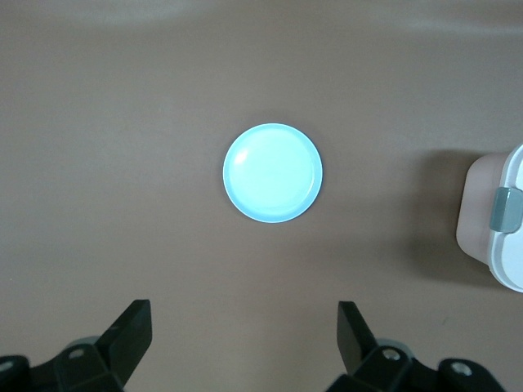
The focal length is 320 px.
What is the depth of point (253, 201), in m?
0.610
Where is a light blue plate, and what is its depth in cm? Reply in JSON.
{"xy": [273, 171], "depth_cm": 60.4}
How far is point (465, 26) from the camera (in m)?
0.579
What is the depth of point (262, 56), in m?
0.591
